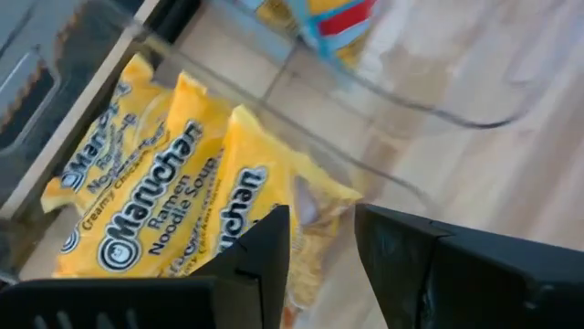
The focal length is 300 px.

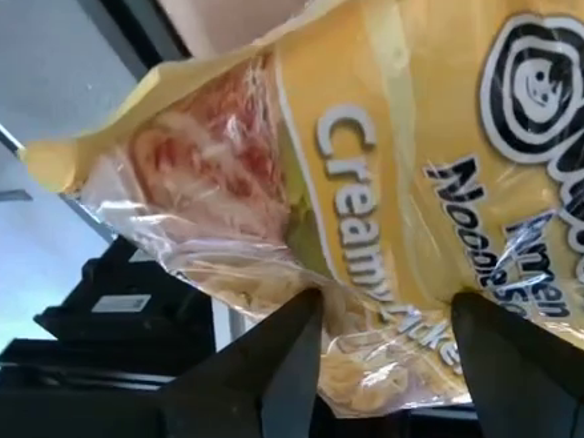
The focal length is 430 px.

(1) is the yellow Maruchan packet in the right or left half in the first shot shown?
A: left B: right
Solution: A
